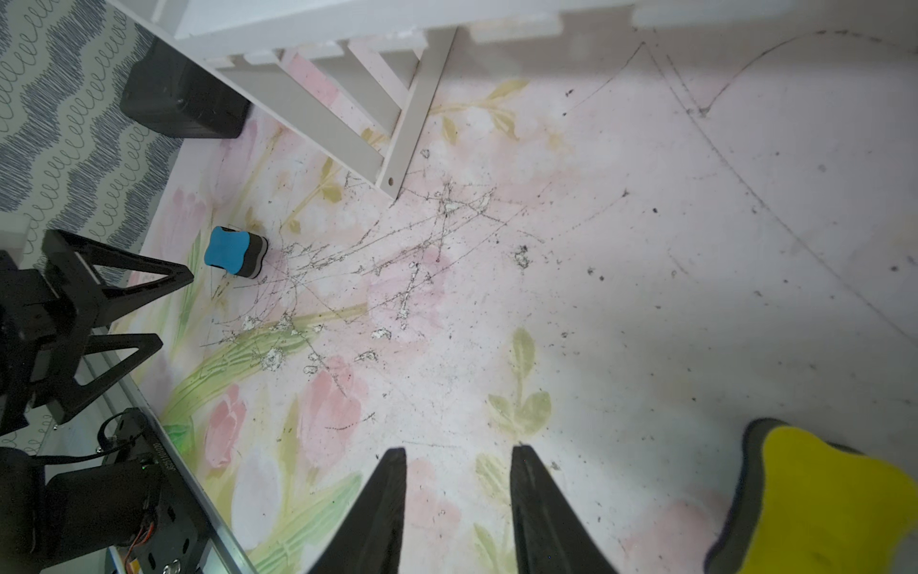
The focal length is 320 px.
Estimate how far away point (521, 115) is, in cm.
21.2
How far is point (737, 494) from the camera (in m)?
0.129
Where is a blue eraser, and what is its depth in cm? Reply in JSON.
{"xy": [237, 249], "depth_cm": 30.2}
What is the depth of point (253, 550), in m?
0.243
